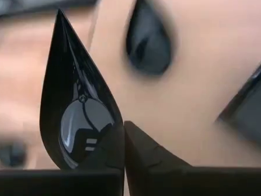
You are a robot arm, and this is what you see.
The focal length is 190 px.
> Compute the real length of the teardrop plate at (149, 42).
[A] 14 cm [B] 7 cm
[B] 7 cm
> How wide is the teardrop plate at (149, 42) where the fingers would close on it?
[A] 2 cm [B] 4 cm [C] 7 cm
[B] 4 cm
